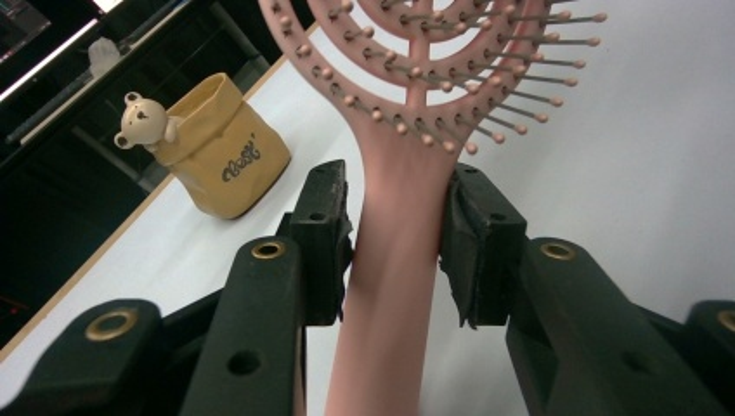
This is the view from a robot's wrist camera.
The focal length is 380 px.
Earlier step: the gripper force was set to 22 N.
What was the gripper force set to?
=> 22 N
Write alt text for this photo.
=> A two-jawed gripper around the handle of a pink brush, with a yellow bear-decorated container on the table behind.
Tell me how far into the scene the pink hairbrush seen at (408,163) sits, measured from the camera.
=> Maybe 9.4 cm.
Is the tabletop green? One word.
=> White
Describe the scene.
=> A black robot gripper is positioned around the handle of a pink hairbrush above a white tabletop. A yellow sack-shaped container with a small cream bear figure on it stands to the left. The background beyond the table edge is dark.
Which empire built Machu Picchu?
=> The Inca Empire
Which is farther out, pixel (458,243) or pixel (489,361)?
=> My answer is pixel (489,361).
